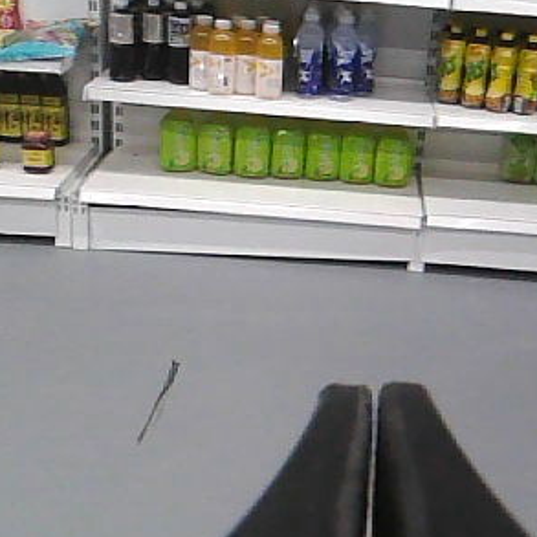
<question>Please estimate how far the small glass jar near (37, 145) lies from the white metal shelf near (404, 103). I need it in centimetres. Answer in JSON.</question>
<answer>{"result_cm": 99.4}</answer>
